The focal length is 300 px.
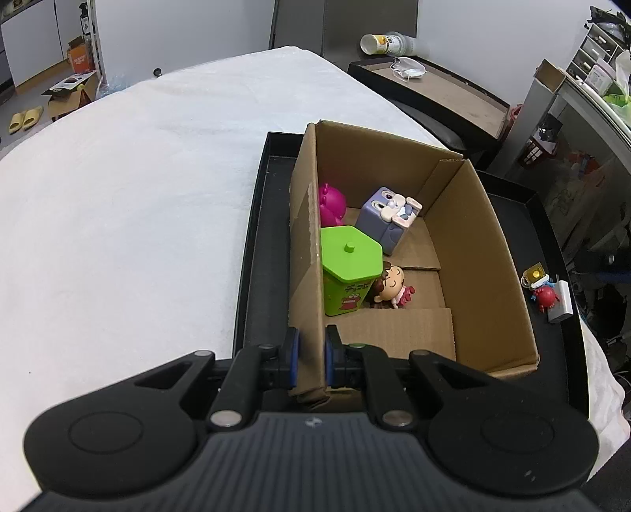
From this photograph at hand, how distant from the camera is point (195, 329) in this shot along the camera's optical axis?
8.64 inches

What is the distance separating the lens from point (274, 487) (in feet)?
0.130

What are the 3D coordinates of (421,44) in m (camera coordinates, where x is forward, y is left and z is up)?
(0.711, -0.359, 0.709)

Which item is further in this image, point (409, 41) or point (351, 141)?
point (409, 41)

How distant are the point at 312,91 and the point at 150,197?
1.056 feet

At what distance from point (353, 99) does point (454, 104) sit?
32.5 cm

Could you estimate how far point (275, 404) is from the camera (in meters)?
0.193

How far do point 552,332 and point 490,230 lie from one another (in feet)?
0.723

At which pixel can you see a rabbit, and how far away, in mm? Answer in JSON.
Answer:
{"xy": [389, 217], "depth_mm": 232}

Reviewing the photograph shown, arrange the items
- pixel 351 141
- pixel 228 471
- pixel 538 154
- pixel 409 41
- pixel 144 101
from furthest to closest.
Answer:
1. pixel 409 41
2. pixel 538 154
3. pixel 144 101
4. pixel 351 141
5. pixel 228 471

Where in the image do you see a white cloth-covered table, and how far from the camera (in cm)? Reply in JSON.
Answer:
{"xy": [138, 177], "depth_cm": 29.1}

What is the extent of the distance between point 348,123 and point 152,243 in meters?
0.318

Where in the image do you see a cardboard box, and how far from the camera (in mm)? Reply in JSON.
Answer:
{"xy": [473, 244], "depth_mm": 221}

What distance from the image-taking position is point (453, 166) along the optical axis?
0.238 metres

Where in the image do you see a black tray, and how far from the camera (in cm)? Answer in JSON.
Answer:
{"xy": [260, 221], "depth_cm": 28.2}

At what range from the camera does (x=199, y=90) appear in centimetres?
40.1

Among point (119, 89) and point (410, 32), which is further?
point (119, 89)

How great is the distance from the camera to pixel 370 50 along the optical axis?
0.631m

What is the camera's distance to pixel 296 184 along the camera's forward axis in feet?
0.723

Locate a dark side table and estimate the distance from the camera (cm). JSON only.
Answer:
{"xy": [434, 87], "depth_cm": 63.0}

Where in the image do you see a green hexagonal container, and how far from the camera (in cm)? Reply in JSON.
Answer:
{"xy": [349, 268], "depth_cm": 19.3}

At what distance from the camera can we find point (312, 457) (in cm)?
4.7

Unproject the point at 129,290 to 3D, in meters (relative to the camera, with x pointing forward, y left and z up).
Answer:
(0.224, 0.161, -0.025)
